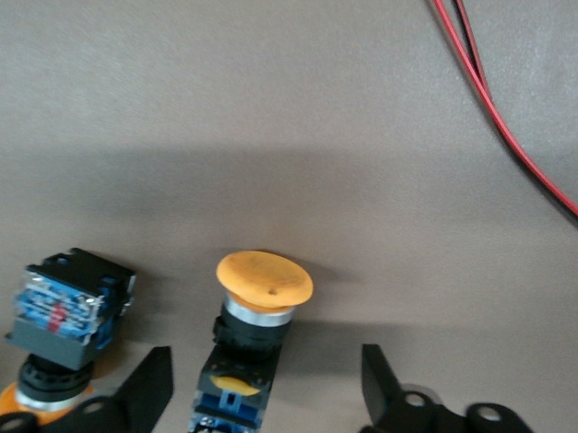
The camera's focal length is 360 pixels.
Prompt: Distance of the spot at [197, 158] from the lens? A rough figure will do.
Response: The depth is 0.15 m.

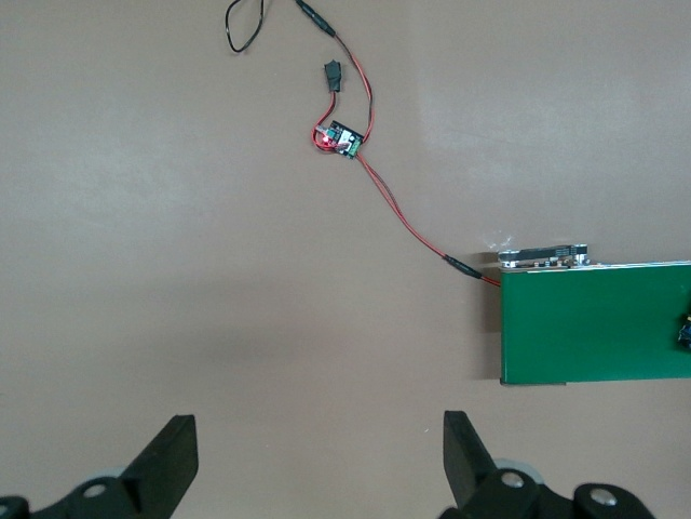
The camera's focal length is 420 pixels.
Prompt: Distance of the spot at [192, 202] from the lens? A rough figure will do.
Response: The depth is 0.61 m.

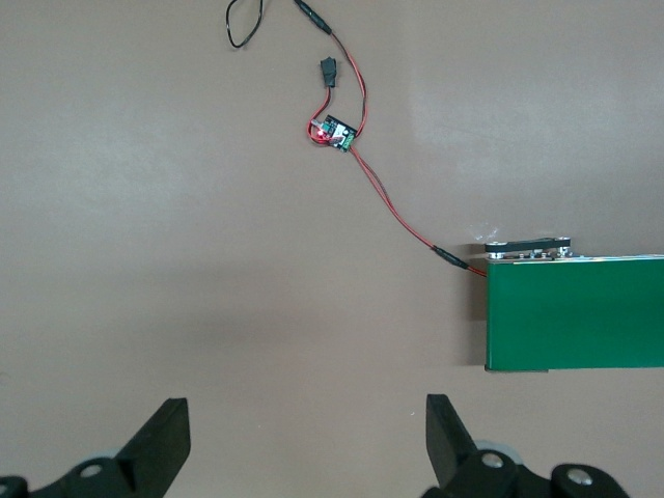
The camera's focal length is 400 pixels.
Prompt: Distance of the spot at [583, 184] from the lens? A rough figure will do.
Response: The depth is 0.57 m.

